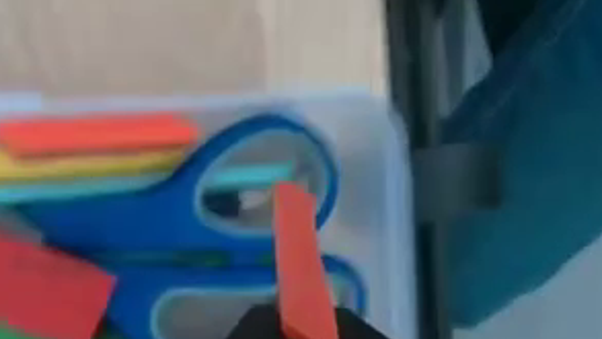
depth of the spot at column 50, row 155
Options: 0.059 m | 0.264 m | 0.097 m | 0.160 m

0.160 m

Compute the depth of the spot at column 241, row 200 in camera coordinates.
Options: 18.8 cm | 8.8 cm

18.8 cm

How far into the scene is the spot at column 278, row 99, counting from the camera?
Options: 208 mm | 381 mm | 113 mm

208 mm

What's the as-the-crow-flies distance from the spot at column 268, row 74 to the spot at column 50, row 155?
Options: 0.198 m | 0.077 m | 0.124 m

0.077 m

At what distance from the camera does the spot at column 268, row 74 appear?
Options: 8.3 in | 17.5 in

8.3 in

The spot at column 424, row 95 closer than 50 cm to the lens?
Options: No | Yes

Yes

